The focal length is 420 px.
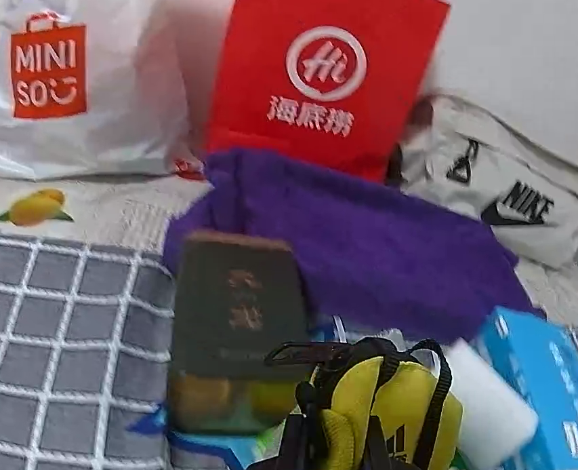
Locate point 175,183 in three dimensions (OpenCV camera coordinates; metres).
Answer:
(-0.125, -0.060, 0.450)

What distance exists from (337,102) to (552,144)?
1.587 feet

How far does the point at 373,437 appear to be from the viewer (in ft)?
0.32

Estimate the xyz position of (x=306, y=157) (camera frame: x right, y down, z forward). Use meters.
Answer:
(0.020, -0.094, 0.498)

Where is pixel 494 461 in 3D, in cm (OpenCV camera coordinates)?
(13.7, 14.6, 22.2)

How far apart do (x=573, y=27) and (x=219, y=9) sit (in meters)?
0.57

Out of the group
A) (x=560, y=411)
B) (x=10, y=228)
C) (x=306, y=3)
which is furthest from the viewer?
(x=306, y=3)

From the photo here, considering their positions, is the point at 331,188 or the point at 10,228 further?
the point at 331,188

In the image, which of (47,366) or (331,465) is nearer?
(331,465)

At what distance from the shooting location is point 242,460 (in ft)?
0.71

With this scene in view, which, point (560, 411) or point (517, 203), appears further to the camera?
point (517, 203)

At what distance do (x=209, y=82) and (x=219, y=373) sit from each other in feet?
1.47

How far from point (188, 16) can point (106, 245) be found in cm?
34.1

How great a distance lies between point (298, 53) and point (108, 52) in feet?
0.65

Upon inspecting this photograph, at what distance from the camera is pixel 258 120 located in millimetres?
473

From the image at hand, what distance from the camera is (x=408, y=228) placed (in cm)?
48.3

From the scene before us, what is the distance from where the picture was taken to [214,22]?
0.49 metres

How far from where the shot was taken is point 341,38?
0.42 metres

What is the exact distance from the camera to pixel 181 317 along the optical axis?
0.22 metres

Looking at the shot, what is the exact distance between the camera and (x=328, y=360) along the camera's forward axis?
0.11 metres

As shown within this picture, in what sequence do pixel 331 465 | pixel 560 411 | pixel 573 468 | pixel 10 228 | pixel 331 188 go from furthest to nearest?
pixel 331 188 → pixel 10 228 → pixel 560 411 → pixel 573 468 → pixel 331 465

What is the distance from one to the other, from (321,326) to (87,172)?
29.3 cm

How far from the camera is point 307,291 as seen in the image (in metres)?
0.32
